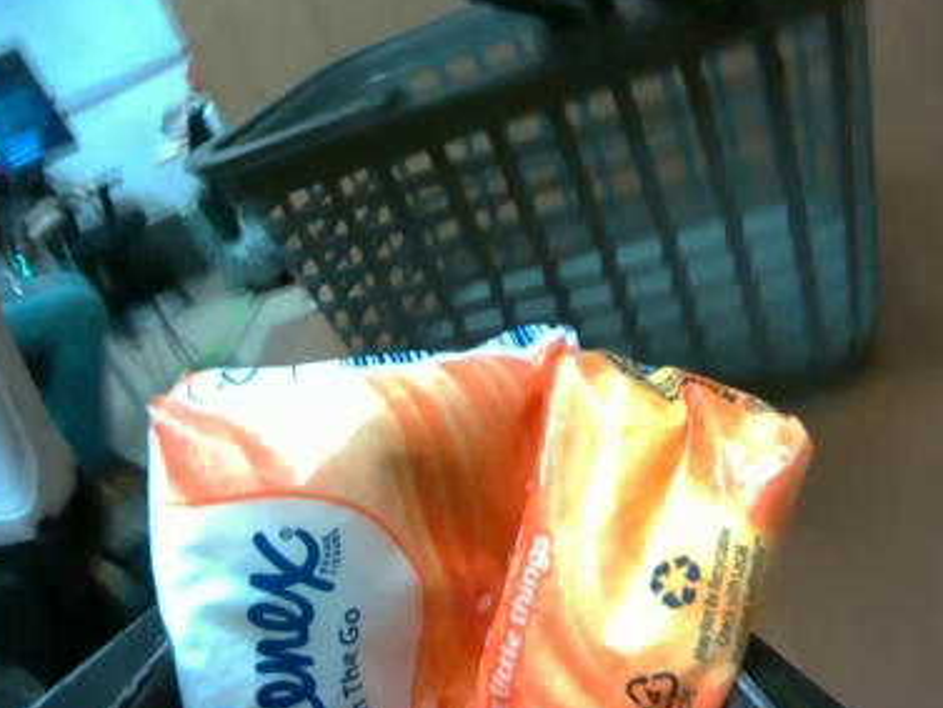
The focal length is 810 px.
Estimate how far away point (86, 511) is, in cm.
46.6
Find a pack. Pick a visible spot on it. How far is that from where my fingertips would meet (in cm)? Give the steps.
Where the fingertips would meet: at (436, 630), depth ≈ 9.5 cm
Pack: at (446, 586), depth ≈ 8.3 cm
Forward = object depth − fingertip depth = 8.3 − 9.5 = -1.2 cm
Right of the fingertips ≈ 0.1 cm
Down from the fingertips ≈ -0.9 cm
Total distance = √(forward² + right² + down²) = √((-1.2)² + 0.1² + (-0.9)²) = 1.5 cm
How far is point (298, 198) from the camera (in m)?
0.500
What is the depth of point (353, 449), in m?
0.078
